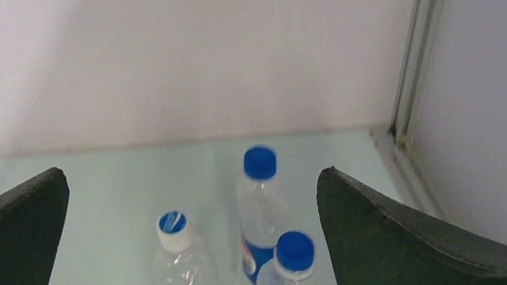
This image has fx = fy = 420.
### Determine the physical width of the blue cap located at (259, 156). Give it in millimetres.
28 millimetres

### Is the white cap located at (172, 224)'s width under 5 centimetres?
yes

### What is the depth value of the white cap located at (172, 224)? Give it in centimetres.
36.2 centimetres

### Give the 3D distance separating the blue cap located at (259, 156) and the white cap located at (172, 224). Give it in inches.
3.9 inches

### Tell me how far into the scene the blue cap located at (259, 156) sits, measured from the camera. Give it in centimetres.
38.5 centimetres

